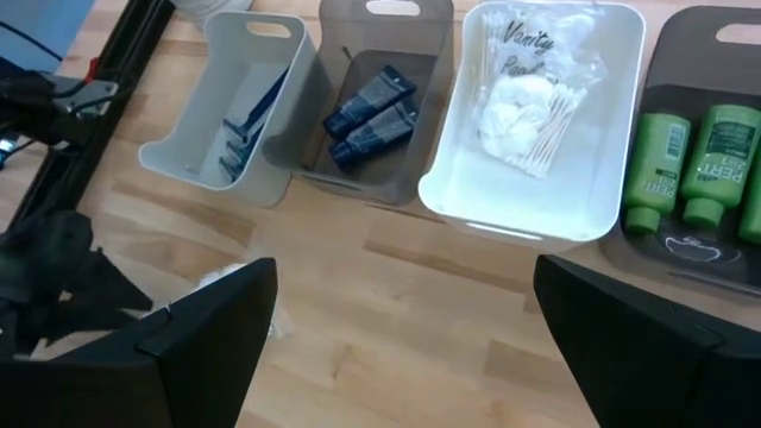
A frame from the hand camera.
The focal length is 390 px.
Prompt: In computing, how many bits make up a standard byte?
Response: Eight bits

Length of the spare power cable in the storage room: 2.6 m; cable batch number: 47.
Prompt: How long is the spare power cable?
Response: 2.6 m

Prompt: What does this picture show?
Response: It shows a robot gripper's view of a wooden table with plastic bins of sorted toiletries.

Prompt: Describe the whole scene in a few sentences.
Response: Four open plastic bins stand in a row on a light wooden surface, holding blue razors, dark blue tubes, a clear vanity pack with cotton items, and green bottles. Two black gripper fingers reach in from the bottom corners. At the left are a black rail, some cables and another dark mechanical part, with a small clear plastic item on the table nearby.

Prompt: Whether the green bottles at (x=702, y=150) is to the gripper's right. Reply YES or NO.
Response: YES

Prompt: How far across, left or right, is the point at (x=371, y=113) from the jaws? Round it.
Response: 2 cm left or so.

